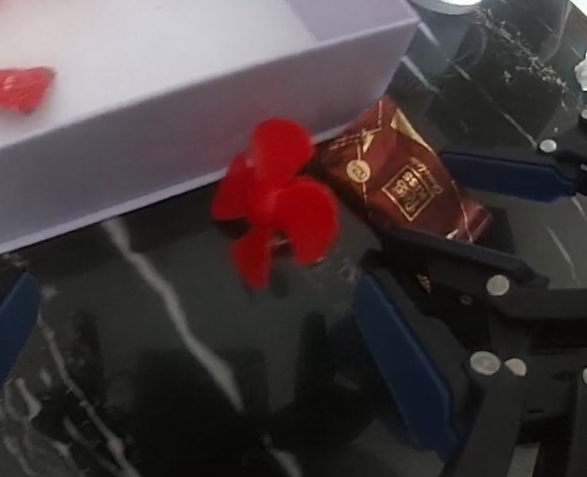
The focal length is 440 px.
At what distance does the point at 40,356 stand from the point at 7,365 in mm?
50

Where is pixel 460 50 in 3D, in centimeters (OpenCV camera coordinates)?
(9.7, -9.6, 21.3)

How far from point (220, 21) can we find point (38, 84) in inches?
3.56

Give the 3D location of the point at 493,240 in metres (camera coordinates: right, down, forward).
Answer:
(0.088, 0.005, 0.177)

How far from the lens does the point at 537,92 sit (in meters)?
0.215

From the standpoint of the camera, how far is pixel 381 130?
16.8 centimetres

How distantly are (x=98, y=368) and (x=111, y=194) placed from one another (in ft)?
0.199

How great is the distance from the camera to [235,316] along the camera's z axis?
148 mm

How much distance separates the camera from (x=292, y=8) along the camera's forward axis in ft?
0.640

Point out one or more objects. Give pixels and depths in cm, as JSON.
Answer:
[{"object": "fan", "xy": [275, 212], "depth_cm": 13.3}, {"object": "packet", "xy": [403, 180], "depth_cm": 16.4}]

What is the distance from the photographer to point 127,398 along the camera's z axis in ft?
0.432

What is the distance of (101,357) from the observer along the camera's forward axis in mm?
134

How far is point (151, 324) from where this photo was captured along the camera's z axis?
14.1 centimetres

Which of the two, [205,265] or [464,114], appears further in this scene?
[464,114]

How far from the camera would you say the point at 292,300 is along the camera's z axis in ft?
0.503

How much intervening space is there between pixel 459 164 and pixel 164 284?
0.121 metres

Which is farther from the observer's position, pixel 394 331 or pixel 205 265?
pixel 205 265

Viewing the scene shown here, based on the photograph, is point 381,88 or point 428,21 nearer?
point 381,88
